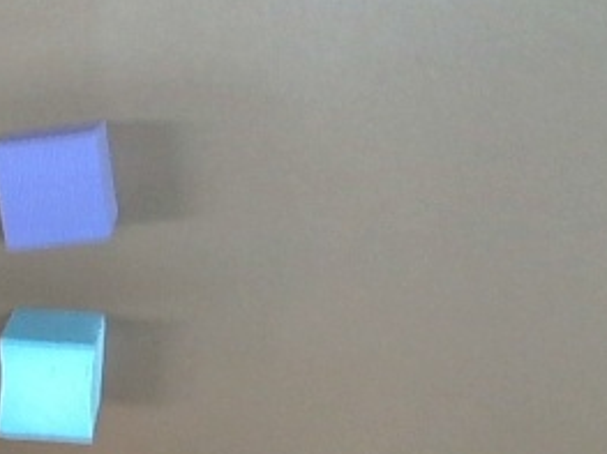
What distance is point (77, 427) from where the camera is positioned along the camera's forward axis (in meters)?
0.522

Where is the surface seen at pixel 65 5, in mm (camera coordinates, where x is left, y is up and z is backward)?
(140, 130, -517)

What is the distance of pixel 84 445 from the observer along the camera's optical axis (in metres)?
0.587

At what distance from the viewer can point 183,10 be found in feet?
1.727

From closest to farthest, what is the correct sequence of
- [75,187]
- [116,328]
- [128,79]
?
1. [75,187]
2. [128,79]
3. [116,328]

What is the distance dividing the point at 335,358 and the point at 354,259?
6.8 centimetres

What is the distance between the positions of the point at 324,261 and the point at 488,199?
0.107 metres

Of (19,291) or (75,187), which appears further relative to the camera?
(19,291)

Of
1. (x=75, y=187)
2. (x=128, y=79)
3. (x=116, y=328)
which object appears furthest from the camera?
(x=116, y=328)

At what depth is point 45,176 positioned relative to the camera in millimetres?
481

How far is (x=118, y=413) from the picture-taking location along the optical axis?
58.5 cm

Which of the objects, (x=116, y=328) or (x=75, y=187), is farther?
(x=116, y=328)

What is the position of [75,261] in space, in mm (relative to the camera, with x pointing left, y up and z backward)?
(146, -22, -556)

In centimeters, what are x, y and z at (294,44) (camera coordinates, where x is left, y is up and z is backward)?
(0.7, 10.7, -53.9)

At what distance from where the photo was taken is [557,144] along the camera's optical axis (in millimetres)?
573

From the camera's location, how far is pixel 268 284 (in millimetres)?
574

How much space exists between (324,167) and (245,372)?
144mm

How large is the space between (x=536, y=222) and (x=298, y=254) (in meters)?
0.148

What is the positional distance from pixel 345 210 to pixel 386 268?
47 millimetres

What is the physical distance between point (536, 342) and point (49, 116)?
342 millimetres

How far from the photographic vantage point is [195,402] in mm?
588

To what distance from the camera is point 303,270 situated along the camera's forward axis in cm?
57.4
